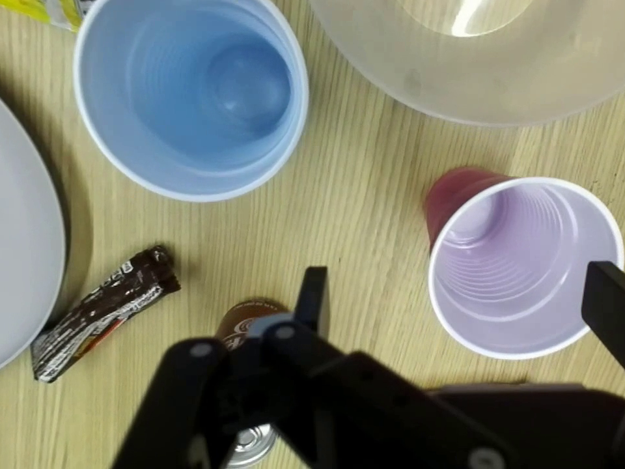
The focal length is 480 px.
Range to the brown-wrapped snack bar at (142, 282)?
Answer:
32.4 cm.
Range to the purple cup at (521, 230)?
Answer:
32.0 cm.
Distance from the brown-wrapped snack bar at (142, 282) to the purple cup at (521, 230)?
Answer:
25.9 cm.
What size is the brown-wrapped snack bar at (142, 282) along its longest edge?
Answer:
12.1 cm.
